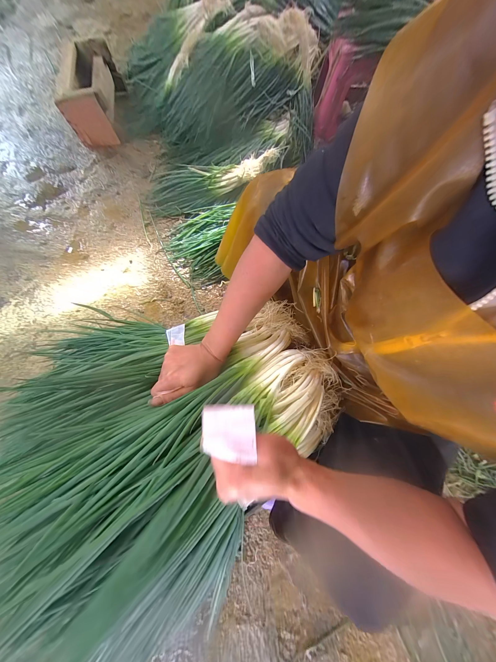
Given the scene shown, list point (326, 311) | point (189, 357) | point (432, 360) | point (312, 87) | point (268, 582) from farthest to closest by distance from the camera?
point (312, 87) → point (268, 582) → point (326, 311) → point (189, 357) → point (432, 360)

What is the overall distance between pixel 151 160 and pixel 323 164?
1.030 meters

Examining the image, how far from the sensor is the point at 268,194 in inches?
13.74

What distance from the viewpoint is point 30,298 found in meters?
0.745

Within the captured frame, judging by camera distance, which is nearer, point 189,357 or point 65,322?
point 189,357

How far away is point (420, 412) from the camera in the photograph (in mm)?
189

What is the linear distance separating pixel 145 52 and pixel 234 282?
4.975 feet

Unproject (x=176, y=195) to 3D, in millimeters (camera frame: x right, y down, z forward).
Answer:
(-274, -517, 798)

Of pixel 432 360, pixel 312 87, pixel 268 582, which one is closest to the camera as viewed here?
pixel 432 360

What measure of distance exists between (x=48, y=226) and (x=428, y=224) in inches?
46.41

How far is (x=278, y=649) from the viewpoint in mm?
531

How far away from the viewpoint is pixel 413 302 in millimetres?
170

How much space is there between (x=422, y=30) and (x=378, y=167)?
68 millimetres

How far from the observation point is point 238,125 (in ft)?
2.575

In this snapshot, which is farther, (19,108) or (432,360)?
(19,108)

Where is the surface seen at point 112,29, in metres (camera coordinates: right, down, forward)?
(-0.773, -1.723, 1.195)

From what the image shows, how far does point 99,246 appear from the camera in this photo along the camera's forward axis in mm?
807

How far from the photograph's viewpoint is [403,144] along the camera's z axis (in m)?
0.145

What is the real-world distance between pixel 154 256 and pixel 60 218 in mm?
425

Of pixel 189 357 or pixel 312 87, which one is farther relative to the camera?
pixel 312 87

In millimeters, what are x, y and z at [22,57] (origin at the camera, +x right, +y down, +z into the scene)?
(-1178, -1426, 1092)

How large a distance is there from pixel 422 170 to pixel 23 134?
1.604m

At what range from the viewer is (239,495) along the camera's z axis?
0.595ft
